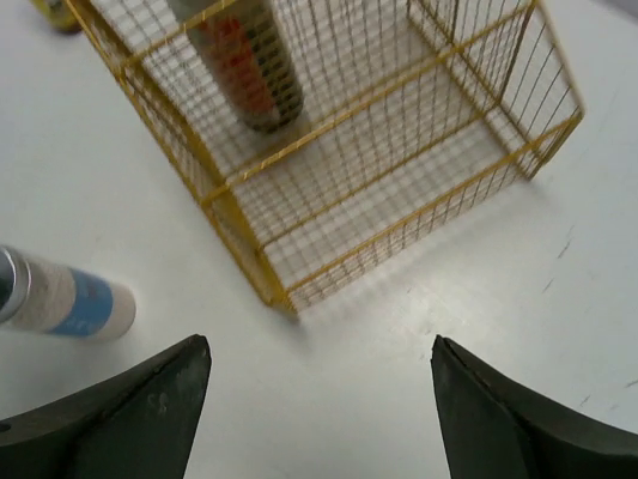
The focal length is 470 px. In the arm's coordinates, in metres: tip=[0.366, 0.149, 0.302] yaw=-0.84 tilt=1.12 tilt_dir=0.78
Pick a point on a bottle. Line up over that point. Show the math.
Bottle: at (239, 44)
Going straight down, the gripper lands at: (363, 383)
Error right in the picture ≈ -0.073 m
Error up in the picture ≈ 0.213 m
Picture right, in the arm's axes = (cos(yaw), sin(yaw)) = (cos(-0.84), sin(-0.84)) = (0.667, -0.745)
Picture up, in the arm's axes = (-sin(yaw), cos(yaw)) = (0.745, 0.667)
Move = error right * picture right + error up * picture up = -0.073 * (0.667, -0.745) + 0.213 * (0.745, 0.667) = (0.110, 0.196) m
Goal = tip + move = (0.366, 0.149) + (0.110, 0.196) = (0.476, 0.345) m
Length of the move = sqrt(0.110^2 + 0.196^2) = 0.225 m
Lined up already (within 0.02 m)? 0.225 >= 0.02, so no
